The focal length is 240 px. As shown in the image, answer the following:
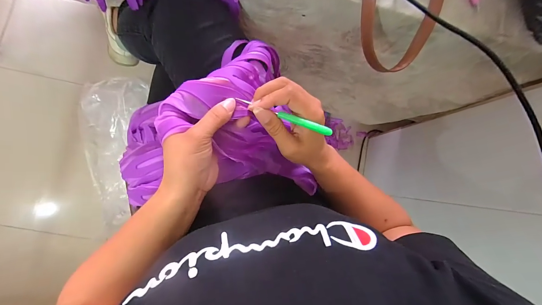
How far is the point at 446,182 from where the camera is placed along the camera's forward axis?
63.0 centimetres

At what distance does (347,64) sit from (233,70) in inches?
12.77

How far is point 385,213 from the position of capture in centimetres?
36.9

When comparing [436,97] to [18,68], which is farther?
[18,68]

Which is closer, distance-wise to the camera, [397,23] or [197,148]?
[197,148]

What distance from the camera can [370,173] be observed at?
100.8 cm

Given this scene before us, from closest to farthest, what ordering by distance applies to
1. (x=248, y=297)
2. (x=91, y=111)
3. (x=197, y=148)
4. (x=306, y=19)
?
(x=248, y=297), (x=197, y=148), (x=306, y=19), (x=91, y=111)

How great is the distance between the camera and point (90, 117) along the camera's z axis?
2.355ft

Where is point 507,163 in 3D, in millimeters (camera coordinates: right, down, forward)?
(450, 21, 456)

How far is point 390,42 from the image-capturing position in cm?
43.8

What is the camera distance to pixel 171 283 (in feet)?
0.657

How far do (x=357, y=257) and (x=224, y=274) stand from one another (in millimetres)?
118

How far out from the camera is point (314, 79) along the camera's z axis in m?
0.634

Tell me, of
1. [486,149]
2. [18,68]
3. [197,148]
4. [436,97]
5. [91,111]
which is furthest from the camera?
[18,68]

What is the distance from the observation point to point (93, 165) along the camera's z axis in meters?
0.987

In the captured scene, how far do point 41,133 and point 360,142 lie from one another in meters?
1.438

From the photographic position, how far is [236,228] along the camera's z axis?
24.5cm

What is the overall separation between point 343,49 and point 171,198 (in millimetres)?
418

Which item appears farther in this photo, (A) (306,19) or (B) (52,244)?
(B) (52,244)

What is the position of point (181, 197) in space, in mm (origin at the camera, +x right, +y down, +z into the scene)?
(-92, 47, 247)

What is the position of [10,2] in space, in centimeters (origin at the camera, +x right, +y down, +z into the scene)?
(-111.1, -63.9, 102.1)

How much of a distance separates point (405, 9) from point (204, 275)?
1.467ft

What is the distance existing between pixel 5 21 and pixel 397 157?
1.697 metres
